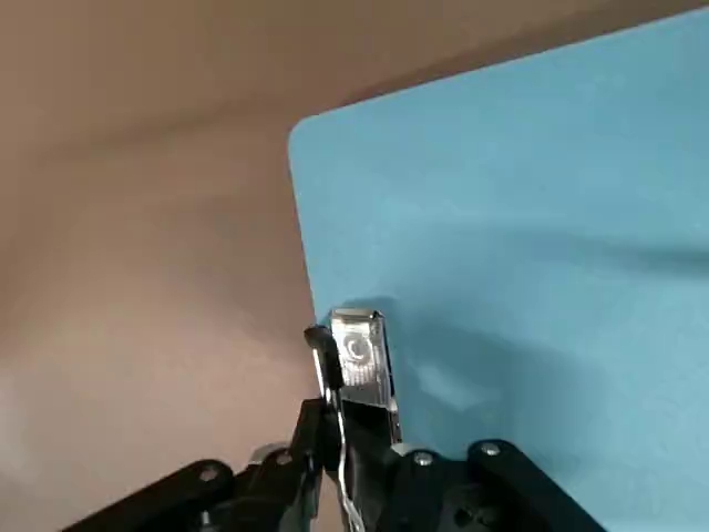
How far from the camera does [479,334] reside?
0.133 metres

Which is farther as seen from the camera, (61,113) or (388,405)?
(61,113)

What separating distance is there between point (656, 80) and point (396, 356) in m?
0.105

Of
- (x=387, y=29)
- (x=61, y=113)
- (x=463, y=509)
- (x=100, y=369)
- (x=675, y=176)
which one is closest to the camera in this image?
(x=463, y=509)

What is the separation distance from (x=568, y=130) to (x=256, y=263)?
119mm

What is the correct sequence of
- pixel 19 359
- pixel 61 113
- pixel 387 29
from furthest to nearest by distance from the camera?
pixel 19 359, pixel 61 113, pixel 387 29

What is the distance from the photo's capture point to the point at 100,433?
0.763 ft

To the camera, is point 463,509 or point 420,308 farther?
point 420,308

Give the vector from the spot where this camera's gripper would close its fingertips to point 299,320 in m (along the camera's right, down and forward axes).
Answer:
(-0.014, -0.033, 0.018)

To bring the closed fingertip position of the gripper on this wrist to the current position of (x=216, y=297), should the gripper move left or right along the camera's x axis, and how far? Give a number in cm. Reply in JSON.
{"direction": "left", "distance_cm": 5.1}

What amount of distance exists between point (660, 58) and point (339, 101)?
92mm

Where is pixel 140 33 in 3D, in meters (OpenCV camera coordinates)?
(-0.086, -0.093, 0.169)

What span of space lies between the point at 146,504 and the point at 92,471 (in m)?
0.194

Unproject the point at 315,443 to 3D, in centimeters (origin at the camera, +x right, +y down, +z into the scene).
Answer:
(-1.2, 5.0, 12.1)

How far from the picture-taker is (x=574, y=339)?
12.4 centimetres

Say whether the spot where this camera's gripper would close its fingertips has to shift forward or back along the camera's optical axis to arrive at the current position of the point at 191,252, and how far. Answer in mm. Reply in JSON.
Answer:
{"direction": "forward", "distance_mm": 28}

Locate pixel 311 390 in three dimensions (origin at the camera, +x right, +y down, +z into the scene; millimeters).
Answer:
(-18, 51, 179)

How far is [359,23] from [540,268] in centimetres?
9.7

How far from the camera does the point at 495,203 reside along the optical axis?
12.5cm

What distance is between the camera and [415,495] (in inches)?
3.72

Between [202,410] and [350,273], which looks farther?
[202,410]

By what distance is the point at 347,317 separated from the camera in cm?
13.2

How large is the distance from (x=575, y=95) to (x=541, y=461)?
0.354ft

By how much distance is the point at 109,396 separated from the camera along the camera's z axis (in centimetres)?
22.3

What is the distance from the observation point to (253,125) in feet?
0.525

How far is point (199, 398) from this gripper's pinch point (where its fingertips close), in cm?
8.0

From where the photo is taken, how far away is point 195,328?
0.192 metres
